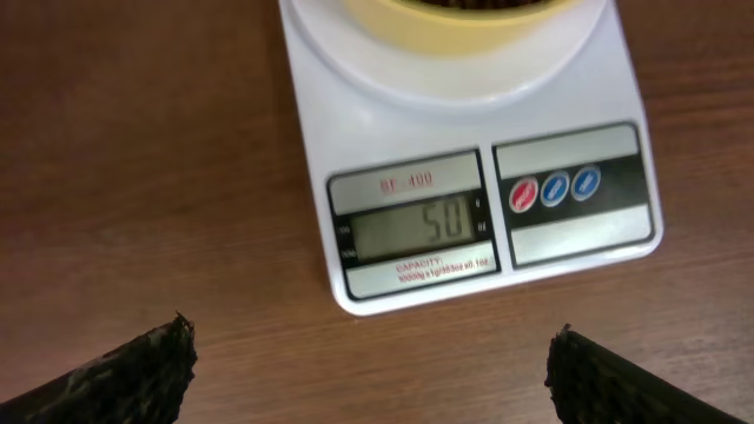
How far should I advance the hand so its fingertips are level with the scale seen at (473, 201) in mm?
82 mm
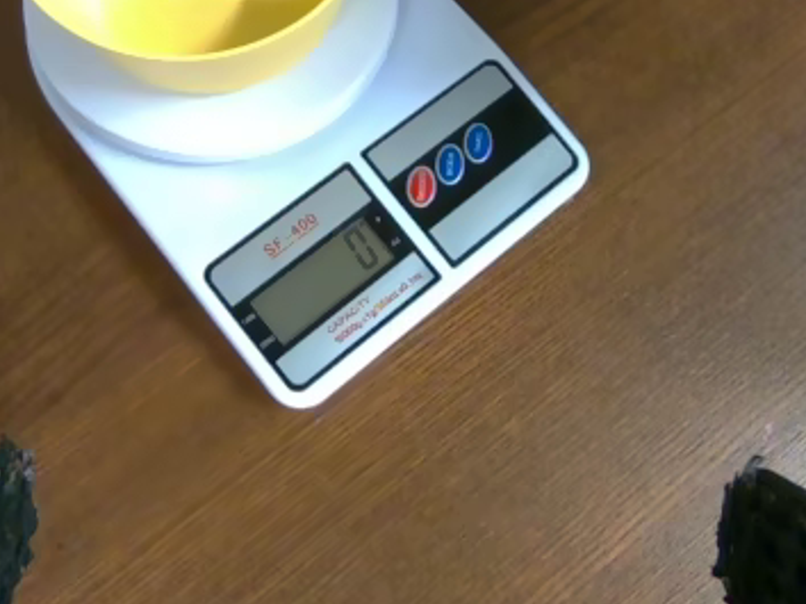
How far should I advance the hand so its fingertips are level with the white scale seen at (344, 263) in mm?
170 mm
